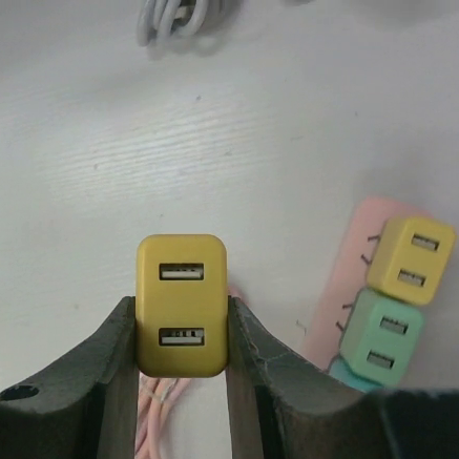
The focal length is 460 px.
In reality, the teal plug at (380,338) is 1.4 inches wide.
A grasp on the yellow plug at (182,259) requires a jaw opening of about 1.0 inches.
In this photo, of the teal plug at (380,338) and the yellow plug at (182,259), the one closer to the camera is the yellow plug.
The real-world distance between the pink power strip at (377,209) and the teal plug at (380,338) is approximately 3.2 inches.
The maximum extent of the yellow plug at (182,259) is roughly 1.5 inches.
